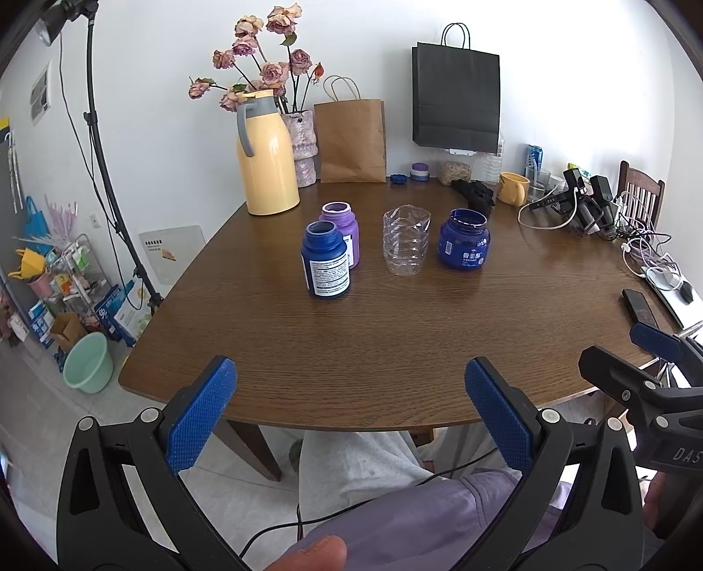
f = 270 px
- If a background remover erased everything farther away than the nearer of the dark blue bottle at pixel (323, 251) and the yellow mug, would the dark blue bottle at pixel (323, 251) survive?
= yes
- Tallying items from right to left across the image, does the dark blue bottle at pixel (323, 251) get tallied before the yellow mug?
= no
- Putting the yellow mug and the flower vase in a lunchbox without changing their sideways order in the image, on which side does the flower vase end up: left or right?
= left
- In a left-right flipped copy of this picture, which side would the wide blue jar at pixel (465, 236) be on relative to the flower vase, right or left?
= left
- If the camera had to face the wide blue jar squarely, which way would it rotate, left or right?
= right
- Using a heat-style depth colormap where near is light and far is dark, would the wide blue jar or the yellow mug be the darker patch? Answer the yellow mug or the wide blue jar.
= the yellow mug
